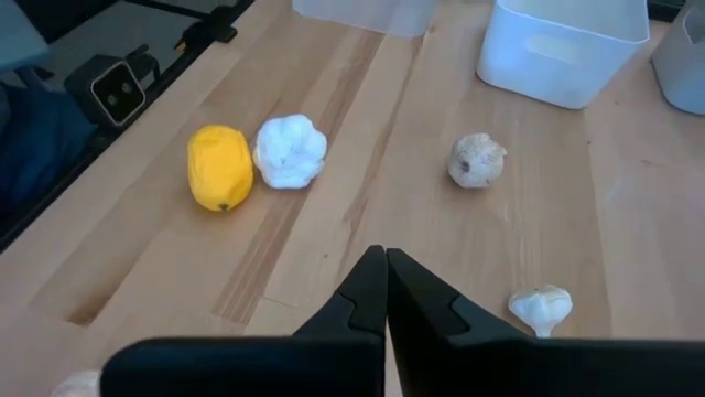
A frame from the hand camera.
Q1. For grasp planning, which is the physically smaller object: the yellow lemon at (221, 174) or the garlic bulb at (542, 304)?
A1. garlic bulb

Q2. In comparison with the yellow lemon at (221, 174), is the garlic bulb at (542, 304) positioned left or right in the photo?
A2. right

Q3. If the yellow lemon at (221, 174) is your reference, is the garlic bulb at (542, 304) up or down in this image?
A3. down

